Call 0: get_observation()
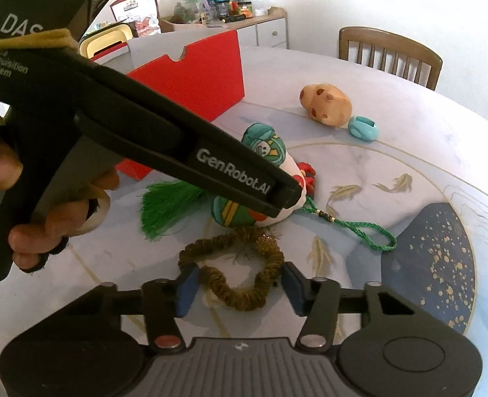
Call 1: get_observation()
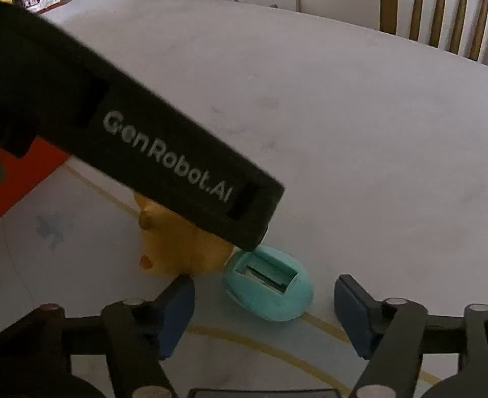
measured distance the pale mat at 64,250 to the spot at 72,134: 15.3 cm
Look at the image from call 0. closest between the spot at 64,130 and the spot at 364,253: The spot at 64,130
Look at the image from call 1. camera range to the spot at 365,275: 16.9 cm
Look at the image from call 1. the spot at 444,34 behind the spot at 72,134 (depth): 70.3 cm
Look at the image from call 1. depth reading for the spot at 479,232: 17.5 cm
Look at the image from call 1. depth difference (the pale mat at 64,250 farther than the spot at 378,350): 12.9 cm
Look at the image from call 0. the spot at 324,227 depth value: 18.9 cm
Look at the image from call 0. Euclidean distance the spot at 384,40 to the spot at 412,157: 84.8 cm
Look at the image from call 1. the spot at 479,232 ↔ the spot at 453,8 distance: 80.0 cm
